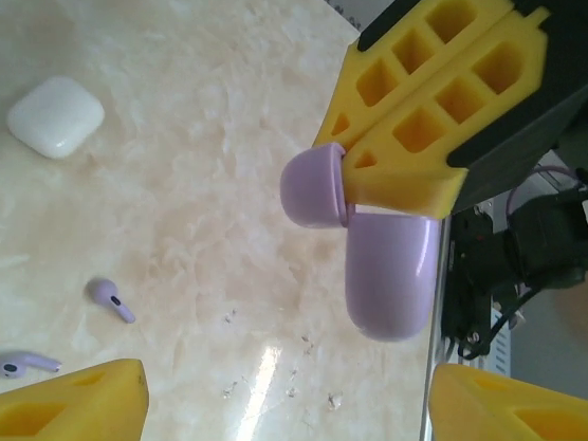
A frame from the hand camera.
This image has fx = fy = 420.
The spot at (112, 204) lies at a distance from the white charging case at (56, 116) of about 68mm.
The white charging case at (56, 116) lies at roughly 277mm from the camera.
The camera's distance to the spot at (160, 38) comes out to 375mm.
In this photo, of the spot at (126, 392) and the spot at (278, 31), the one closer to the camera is the spot at (126, 392).
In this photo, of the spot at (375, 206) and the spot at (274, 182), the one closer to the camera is the spot at (375, 206).
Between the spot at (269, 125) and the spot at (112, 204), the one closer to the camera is the spot at (112, 204).
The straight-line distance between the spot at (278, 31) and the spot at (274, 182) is 197mm.
